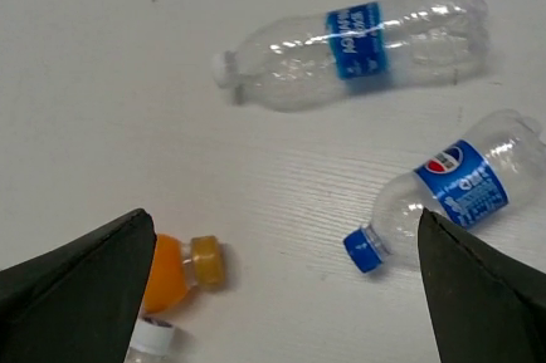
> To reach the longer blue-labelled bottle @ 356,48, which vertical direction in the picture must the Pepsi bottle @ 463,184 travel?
up
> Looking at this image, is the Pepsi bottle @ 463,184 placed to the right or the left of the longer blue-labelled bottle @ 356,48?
right
